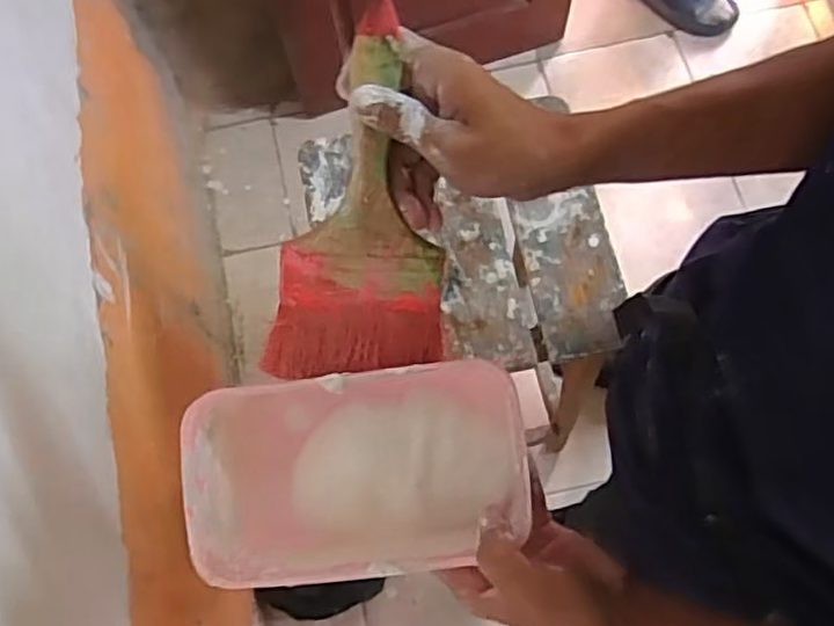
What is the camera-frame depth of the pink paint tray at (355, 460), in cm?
45.0
